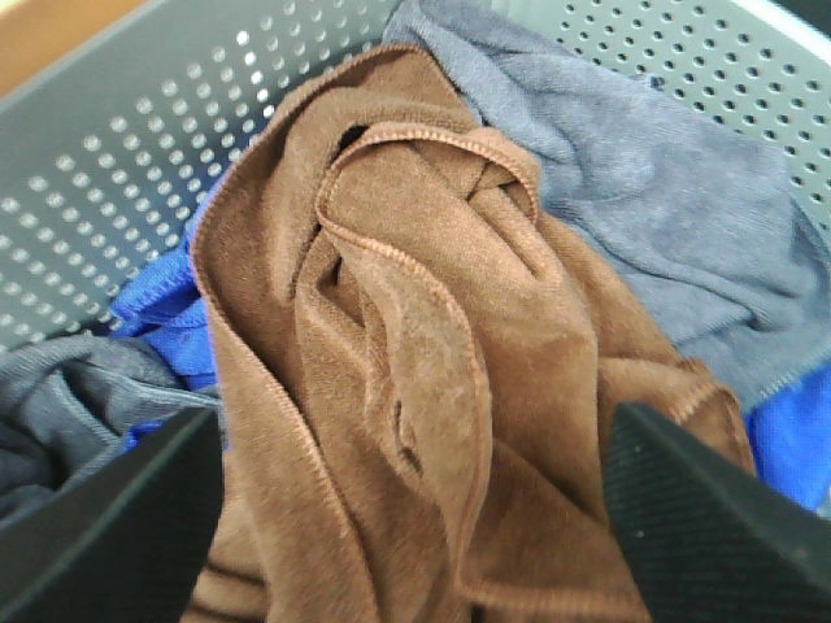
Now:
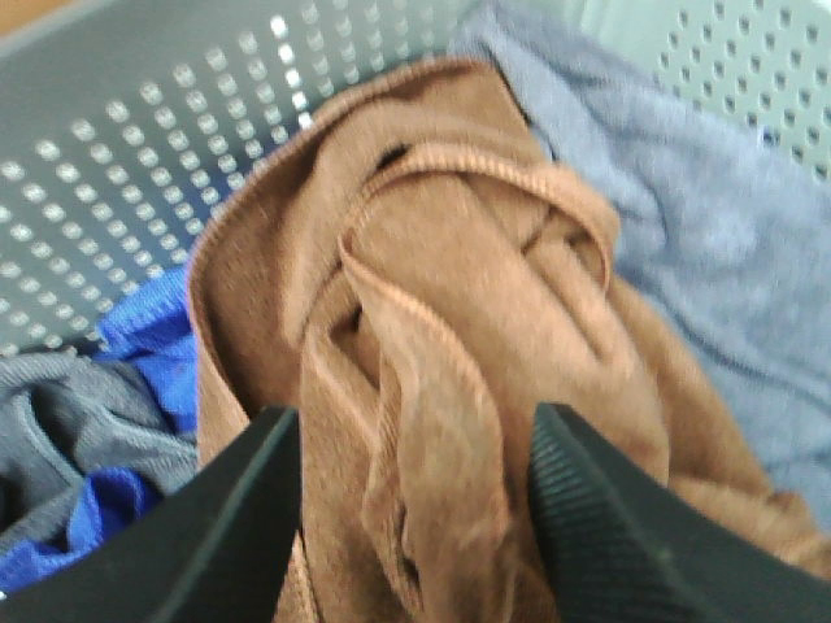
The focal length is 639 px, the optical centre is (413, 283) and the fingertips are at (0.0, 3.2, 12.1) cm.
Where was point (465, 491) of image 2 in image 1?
[448, 379]
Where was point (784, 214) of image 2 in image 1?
[674, 145]
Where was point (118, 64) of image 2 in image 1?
[119, 85]
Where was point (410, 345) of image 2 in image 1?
[390, 281]
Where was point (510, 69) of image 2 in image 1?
[438, 49]
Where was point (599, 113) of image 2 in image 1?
[516, 78]
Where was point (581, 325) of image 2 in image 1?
[518, 252]
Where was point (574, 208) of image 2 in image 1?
[502, 159]
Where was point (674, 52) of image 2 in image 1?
[572, 20]
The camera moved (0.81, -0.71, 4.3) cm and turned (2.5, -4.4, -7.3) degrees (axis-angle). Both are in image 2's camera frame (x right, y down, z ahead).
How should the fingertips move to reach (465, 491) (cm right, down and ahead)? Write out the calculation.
Same point in image 1: (448, 379)
Lens distortion: small
Without the rotation = (448, 379) rotated by (-2.5, 4.4, 7.3) degrees = (483, 415)
Parallax in y = 415 - 491 = -76 px
Pixels from centre = 415 - 283 = 132 px
Depth = (focal length · move down - pixels from centre · move ahead) / parallax = (639 · (-0.71) - 132 · 4.3) / (-76) = (-453.69 - 567.6) / (-76) = -1021.29 / (-76) = 13.4 cm
Right of the camera = (x - centre x) · depth / focal length = (465 - 413) · 13.4 / 639 = 1.1 cm
Down from the camera = (y - centre y) · depth / focal length = (491 - 283) · 13.4 / 639 = 4.4 cm
From the fingertips = (right, down, depth) - fingertips = (1.1, 4.4, 13.4) - (0.0, 3.2, 12.1) = (1.1, 1.2, 1.3) cm
Would the fingertips close on that exact spot? maybe
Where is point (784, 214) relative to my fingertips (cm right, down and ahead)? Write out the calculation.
Same point in image 1: (674, 145)
Lens distortion: small
Without the rotation = (674, 145) rotated by (-2.5, 4.4, 7.3) degrees = (745, 208)
Parallax in x = 745 - 784 = -39 px
Pixels from centre = 745 - 413 = 332 px
Depth = (focal length · move right - pixels from centre · move ahead) / parallax = (639 · 0.81 - 332 · 4.3) / (-39) = (517.59 - 1427.6) / (-39) = -910.01 / (-39) = 23.3 cm
Right of the camera ≈ 13.3 cm
Down from the camera ≈ -2.5 cm
From the fingertips = (right, down, depth) - fingertips = (13.3, -2.5, 23.3) - (0.0, 3.2, 12.1) = (13.3, -5.7, 11.2) cm
Would the fingertips close on that exact spot? no
